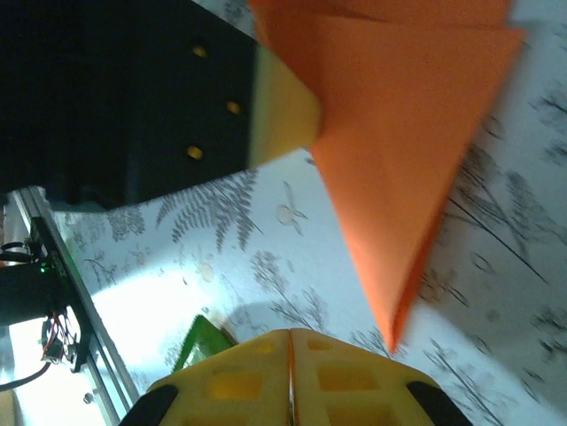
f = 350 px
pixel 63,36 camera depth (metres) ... 0.082
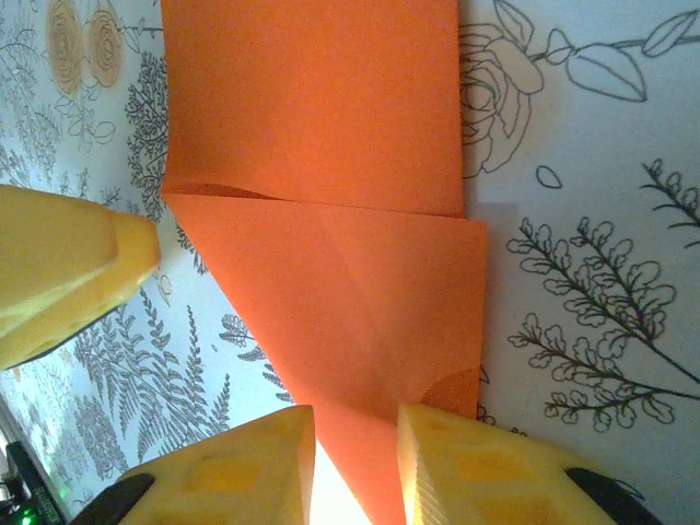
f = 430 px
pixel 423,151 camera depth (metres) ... 0.079
